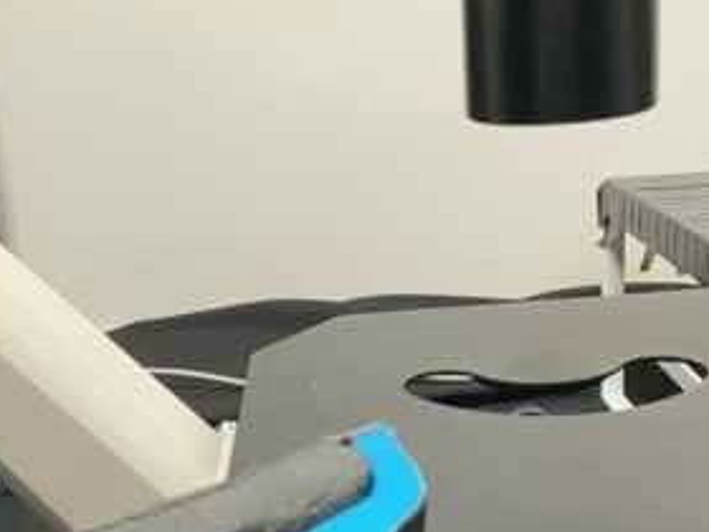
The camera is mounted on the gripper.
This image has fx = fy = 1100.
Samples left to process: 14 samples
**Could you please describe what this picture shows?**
A flat grey panel with a curved cutout sits below a dark cylinder, with a pale angled beam, a blue-edged grey part in the foreground and a plain light wall behind.

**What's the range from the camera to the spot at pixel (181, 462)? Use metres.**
0.294 m

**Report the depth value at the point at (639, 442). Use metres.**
0.271 m

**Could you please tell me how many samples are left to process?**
There are 14 samples left to process.

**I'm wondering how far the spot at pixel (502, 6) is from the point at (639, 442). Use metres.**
0.107 m

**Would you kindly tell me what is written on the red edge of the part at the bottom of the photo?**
The edge of that part is bright blue rather than red, and no writing is visible on it.

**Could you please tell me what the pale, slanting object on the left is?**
A cream-coloured angled beam

